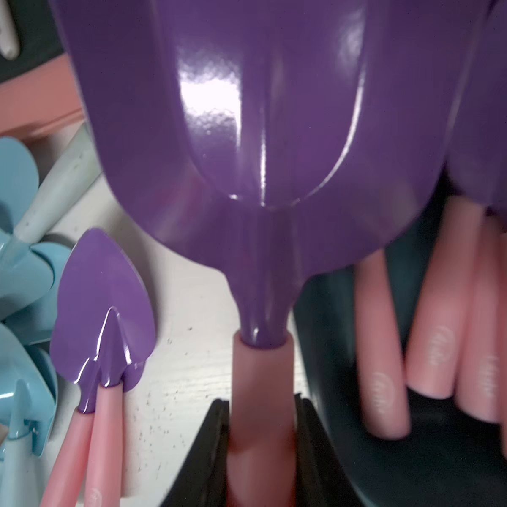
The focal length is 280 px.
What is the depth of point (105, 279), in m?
0.198
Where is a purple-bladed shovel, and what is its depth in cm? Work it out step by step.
Pixel: (103, 335)
Edge pixels: (54, 366), (140, 376)
Apparent span = √((140 − 54)² + (376 − 366)²) = 87 px
True span ≈ 6.6 cm
Distance = focal length × true span ÷ apparent span = 280 × 6.6 ÷ 87 = 21.2 cm
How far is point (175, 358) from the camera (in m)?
0.217
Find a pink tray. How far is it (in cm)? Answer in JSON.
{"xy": [33, 104], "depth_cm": 22.3}
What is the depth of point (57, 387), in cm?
22.3
